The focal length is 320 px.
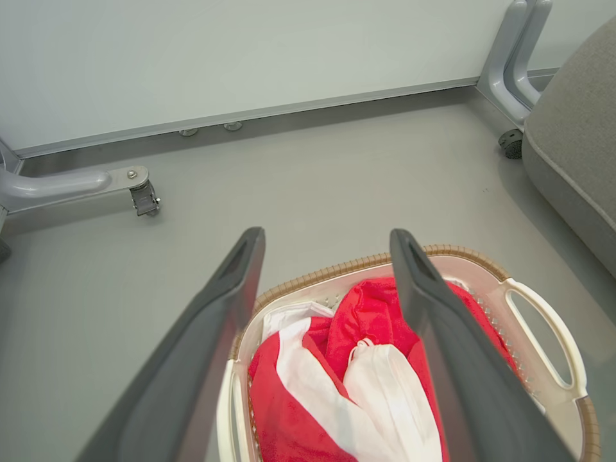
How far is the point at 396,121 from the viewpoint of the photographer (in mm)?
696

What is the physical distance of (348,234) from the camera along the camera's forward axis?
526 millimetres

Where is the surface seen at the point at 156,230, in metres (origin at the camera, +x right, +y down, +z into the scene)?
(-0.255, -0.002, 0.533)

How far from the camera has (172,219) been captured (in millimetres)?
545

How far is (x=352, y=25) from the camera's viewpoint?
0.511 m

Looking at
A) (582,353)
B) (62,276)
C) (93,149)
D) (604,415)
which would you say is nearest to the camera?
(604,415)

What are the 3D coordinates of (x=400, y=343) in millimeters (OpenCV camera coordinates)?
(93, 113, 315)

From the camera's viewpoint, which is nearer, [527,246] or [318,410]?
[318,410]

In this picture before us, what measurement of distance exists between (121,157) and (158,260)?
273 mm

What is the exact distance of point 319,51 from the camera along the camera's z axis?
0.532m

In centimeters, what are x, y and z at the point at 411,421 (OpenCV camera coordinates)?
(8.6, 15.8, 25.7)

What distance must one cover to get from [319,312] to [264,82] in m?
0.422

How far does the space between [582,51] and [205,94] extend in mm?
579

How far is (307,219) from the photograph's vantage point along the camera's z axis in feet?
1.782

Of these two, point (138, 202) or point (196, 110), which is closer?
point (138, 202)

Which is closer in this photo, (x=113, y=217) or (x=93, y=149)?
(x=113, y=217)

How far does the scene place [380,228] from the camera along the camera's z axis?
0.531 metres

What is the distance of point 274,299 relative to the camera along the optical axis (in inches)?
12.28

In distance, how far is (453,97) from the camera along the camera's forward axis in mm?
751

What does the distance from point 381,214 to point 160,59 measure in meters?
0.436

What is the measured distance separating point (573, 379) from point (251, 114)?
0.594 metres

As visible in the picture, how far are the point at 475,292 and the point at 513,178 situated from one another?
37.3cm

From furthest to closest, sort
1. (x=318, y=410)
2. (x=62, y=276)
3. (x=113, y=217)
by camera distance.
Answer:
(x=113, y=217) → (x=62, y=276) → (x=318, y=410)
